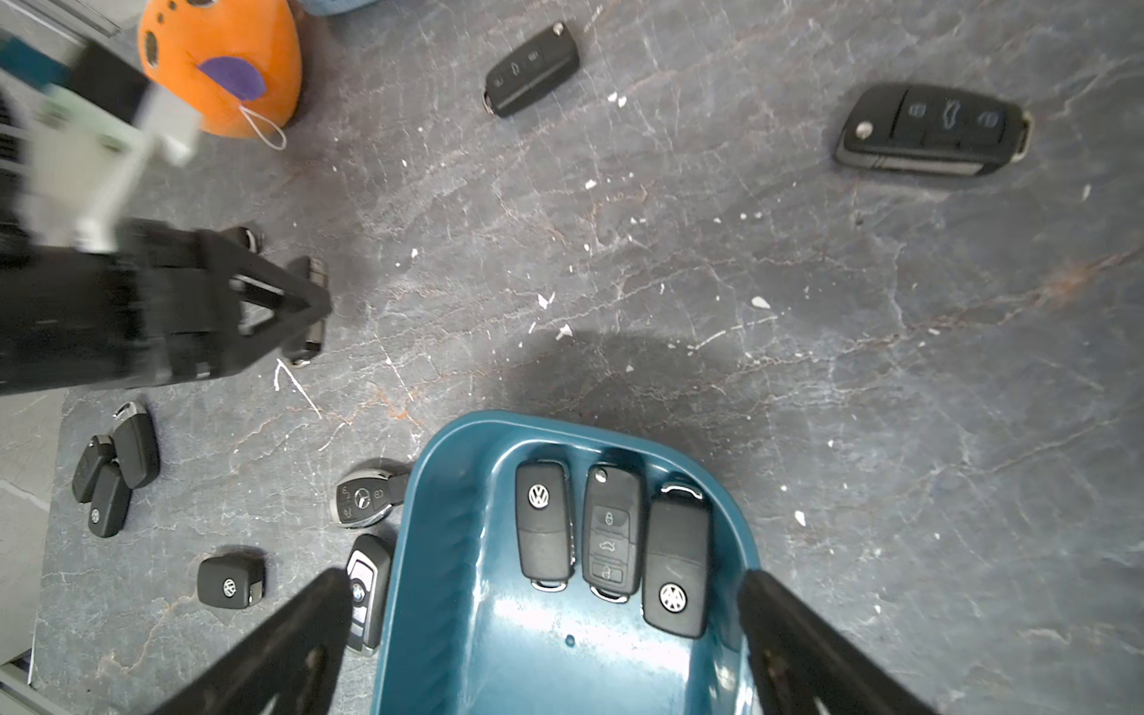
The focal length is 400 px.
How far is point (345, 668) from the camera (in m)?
0.292
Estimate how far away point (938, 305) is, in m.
0.192
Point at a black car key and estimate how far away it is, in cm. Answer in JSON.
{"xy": [542, 63], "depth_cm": 25.5}
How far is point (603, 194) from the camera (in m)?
0.253
